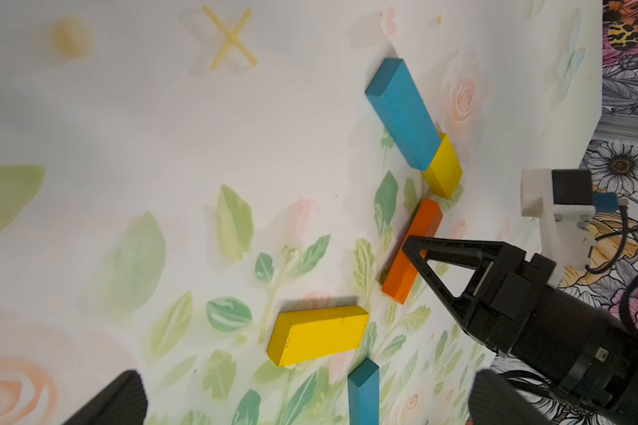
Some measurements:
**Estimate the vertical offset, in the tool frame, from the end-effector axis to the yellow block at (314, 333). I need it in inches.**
Down: 3.8 in

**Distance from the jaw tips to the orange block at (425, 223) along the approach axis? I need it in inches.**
7.8 in

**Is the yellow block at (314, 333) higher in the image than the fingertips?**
Yes

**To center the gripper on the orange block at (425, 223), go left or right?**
Right

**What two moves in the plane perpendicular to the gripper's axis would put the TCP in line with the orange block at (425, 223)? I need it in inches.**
Right: 3.9 in; down: 2.6 in

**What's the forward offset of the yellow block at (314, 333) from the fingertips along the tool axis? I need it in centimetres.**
10.9 cm

